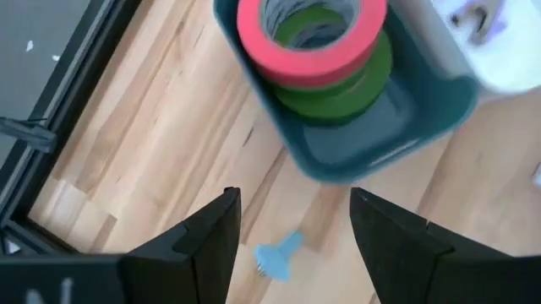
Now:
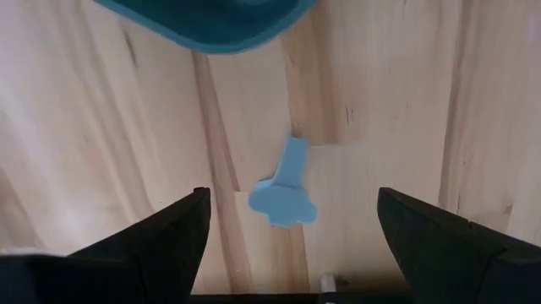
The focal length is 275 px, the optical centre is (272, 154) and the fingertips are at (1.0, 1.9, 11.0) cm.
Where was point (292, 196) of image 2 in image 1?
[281, 261]
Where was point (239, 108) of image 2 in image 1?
[279, 199]
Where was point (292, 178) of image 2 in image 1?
[285, 252]
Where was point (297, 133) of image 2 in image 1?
[301, 230]
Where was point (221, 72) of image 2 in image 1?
[283, 176]
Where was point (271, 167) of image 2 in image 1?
[271, 242]
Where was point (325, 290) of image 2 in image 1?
out of view
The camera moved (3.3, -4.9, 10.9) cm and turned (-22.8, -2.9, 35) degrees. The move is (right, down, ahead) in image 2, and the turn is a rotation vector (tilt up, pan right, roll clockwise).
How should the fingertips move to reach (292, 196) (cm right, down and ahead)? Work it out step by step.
Same point in image 1: (281, 261)
Lens distortion: small
With the camera's turn undone = (281, 261) rotated by (22.8, 2.9, -35) degrees = (318, 126)
Shift in y = 126 - 196 = -70 px
Pixels from centre = 126 - 154 = -28 px
Depth = (focal length * move down - pixels from centre * move ahead) / shift = (275 * (-4.9) - (-28) * 10.9) / (-70) = (-1347.5 - (-305.2)) / (-70) = -1042.3 / (-70) = 14.9 cm
Right of the camera = (x - centre x) * depth / focal length = (292 - 272) * 14.9 / 275 = 1.1 cm
Down from the camera = (y - centre y) * depth / focal length = (196 - 154) * 14.9 / 275 = 2.3 cm
From the fingertips = (right, down, depth) - fingertips = (1.1, 2.3, 14.9) - (1.0, 1.9, 11.0) = (0.1, 0.4, 3.9) cm
Would the fingertips close on that exact spot? no
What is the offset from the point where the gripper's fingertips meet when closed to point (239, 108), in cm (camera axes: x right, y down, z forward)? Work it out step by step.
Same point in image 1: (279, 199)
Lens distortion: small
With the camera's turn undone = (279, 199) rotated by (22.8, 2.9, -35) degrees = (284, 78)
Shift in x = 284 - 239 = 45 px
Pixels from centre = 284 - 272 = 12 px
Depth = (focal length * move right - pixels from centre * move ahead) / shift = (275 * 3.3 - 12 * 10.9) / 45 = (907.5 - 130.8) / 45 = 776.7 / 45 = 17.3 cm
Right of the camera = (x - centre x) * depth / focal length = (239 - 272) * 17.3 / 275 = -2.1 cm
Down from the camera = (y - centre y) * depth / focal length = (108 - 154) * 17.3 / 275 = -2.9 cm
From the fingertips = (right, down, depth) - fingertips = (-2.1, -2.9, 17.3) - (1.0, 1.9, 11.0) = (-3.1, -4.8, 6.3) cm
Would the fingertips close on that exact spot? no
